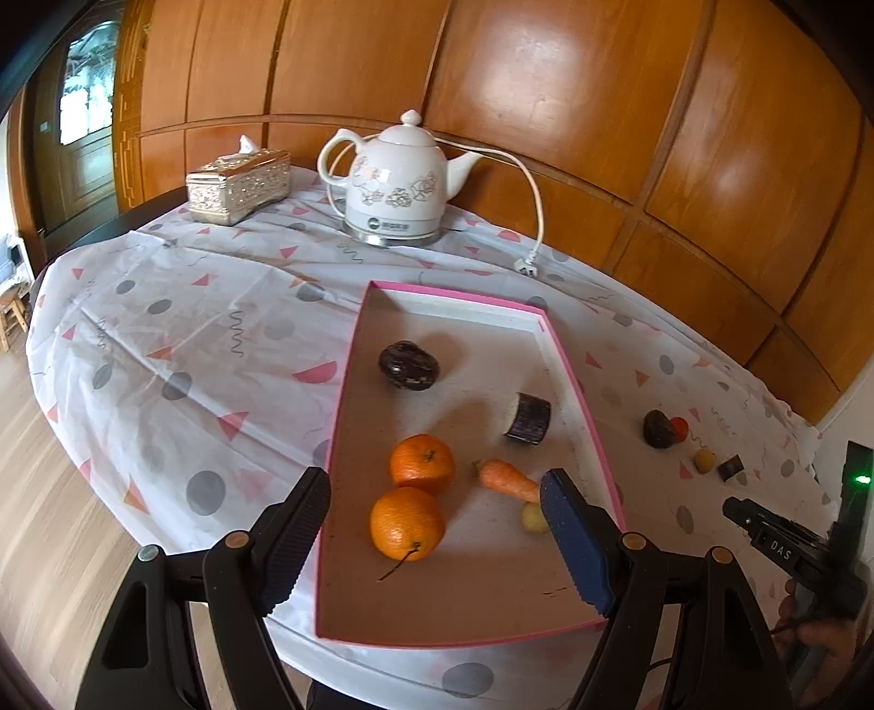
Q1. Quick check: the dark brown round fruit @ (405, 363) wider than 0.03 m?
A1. yes

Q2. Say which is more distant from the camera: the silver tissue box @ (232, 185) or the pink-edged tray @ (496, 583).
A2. the silver tissue box

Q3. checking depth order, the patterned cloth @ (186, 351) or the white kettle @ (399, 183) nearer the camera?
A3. the patterned cloth

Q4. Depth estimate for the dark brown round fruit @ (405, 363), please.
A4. 23.9 cm

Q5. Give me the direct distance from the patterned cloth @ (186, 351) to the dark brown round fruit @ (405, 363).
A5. 20.3 cm

